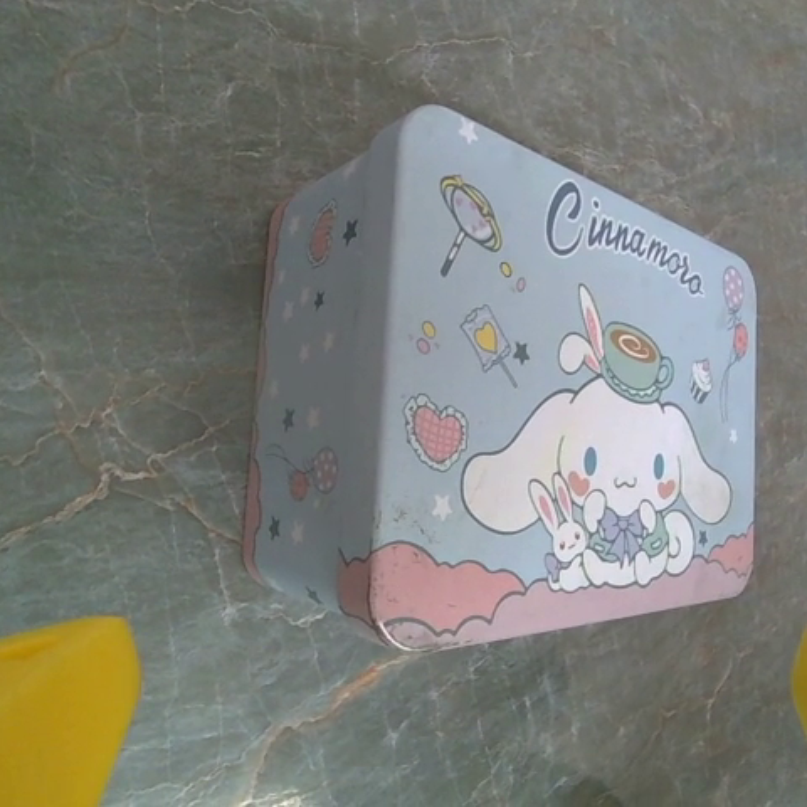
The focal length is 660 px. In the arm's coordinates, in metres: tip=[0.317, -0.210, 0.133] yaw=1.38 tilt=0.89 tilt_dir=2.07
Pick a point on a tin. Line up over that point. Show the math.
Tin: pixel (565, 421)
Going straight down, the gripper lands at: (168, 556)
Offset right in the image ≈ 0.080 m
Offset up in the image ≈ 0.035 m
Image right, in the arm's axes = (cos(yaw), sin(yaw)) = (cos(1.38), sin(1.38)) = (0.190, 0.982)
Image up, in the arm's axes = (-sin(yaw), cos(yaw)) = (-0.982, 0.190)
Move = offset right * image right + offset up * image up = 0.080 * (0.190, 0.982) + 0.035 * (-0.982, 0.190) = (-0.019, 0.085) m
New position = tip + move = (0.317, -0.210) + (-0.019, 0.085) = (0.298, -0.125) m
Length of the move = sqrt((-0.019)^2 + 0.085^2) = 0.087 m
Lined up before moving (within 0.02 m)? 0.087 >= 0.02, so no
